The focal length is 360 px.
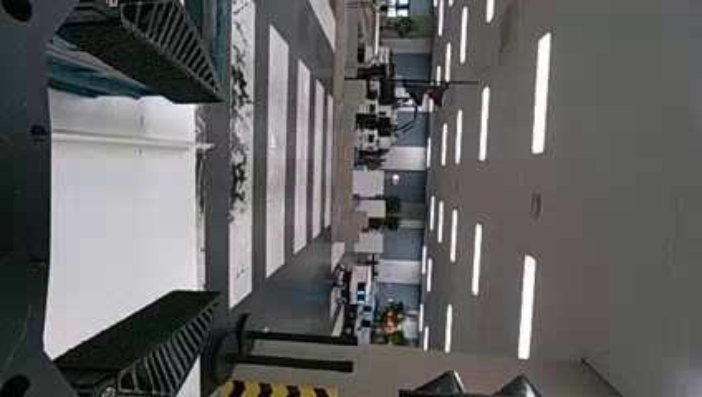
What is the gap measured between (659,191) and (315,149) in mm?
3812

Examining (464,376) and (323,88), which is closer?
(464,376)

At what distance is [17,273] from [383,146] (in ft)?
33.467

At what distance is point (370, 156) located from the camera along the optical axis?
10.413 metres

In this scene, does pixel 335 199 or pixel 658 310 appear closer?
pixel 658 310

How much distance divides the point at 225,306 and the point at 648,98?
3111 mm

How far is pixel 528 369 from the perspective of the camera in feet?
8.965

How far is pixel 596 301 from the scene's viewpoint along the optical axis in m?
2.736

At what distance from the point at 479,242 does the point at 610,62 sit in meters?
4.077

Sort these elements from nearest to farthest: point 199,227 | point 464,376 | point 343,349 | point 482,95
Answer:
point 199,227
point 464,376
point 343,349
point 482,95

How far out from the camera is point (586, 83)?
9.911 feet

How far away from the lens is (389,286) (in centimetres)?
1493.0

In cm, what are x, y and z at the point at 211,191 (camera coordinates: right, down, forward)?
(-86.1, -3.5, 220.5)

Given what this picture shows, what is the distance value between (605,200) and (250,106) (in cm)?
278.3

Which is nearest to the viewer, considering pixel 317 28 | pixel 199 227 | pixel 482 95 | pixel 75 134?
pixel 75 134

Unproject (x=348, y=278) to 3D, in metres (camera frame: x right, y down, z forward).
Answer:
(-0.057, 1.720, 7.528)

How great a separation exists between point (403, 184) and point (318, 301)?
9.204m

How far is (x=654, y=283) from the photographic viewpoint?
215.6 centimetres

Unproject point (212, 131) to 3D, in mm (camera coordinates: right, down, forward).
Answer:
(-845, -400, 2188)

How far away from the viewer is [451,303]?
8515mm

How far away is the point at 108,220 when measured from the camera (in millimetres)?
447

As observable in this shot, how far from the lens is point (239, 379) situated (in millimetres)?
2457

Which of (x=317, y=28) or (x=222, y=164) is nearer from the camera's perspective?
(x=222, y=164)
